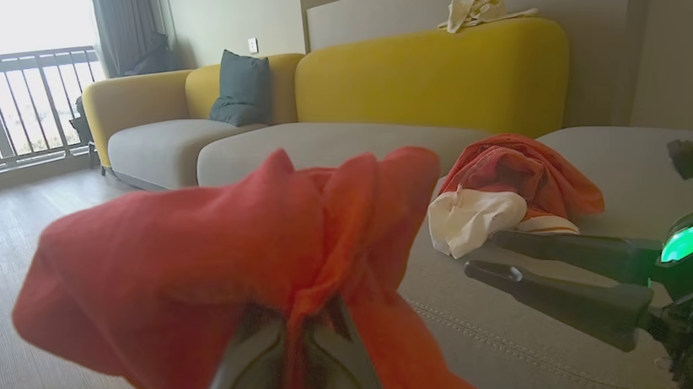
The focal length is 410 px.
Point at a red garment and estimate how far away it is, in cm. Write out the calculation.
Position in the image: (507, 163)
Edges: (459, 158), (603, 202)
Apparent size = sqrt((603 - 459)^2 + (202 - 158)^2) = 151 px
Actual size: about 19.1 cm
Depth = focal length * actual size / apparent size = 410 * 19.1 / 151 = 51.9 cm
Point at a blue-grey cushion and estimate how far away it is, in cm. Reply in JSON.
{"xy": [240, 106], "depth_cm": 196.5}
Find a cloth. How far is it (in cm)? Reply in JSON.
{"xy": [473, 12], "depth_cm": 131.7}
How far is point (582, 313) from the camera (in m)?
0.184
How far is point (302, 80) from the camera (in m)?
1.844
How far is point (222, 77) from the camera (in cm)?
213.3
